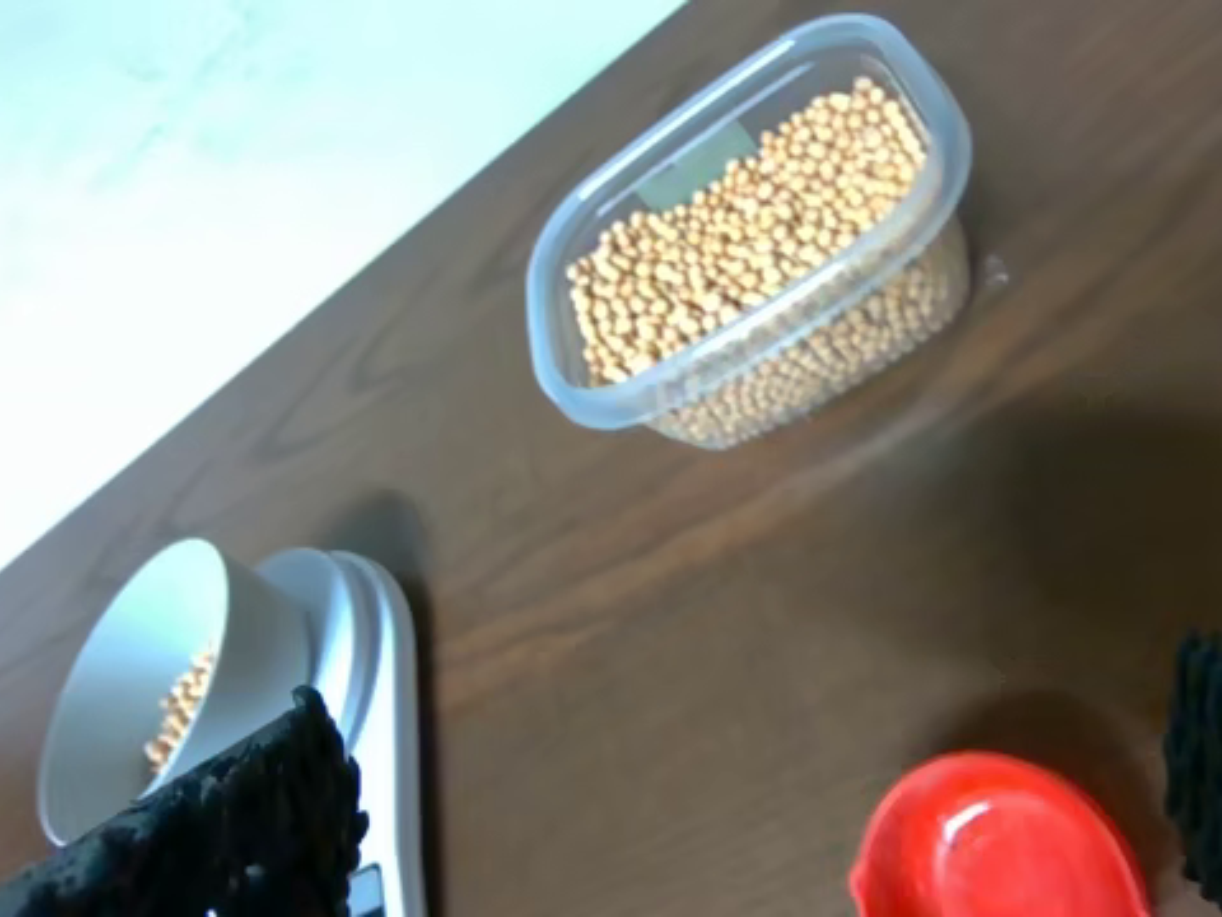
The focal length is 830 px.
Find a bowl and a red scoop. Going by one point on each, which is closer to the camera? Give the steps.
Bowl: at (192, 607), depth ≈ 37.2 cm
Red scoop: at (989, 841), depth ≈ 20.6 cm
Depths: 20.6 < 37.2
Closer to the camera: red scoop
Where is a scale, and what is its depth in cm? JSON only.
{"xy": [339, 584], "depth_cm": 35.9}
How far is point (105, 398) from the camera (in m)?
0.606
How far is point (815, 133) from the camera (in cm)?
29.6
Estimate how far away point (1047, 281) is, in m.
0.279
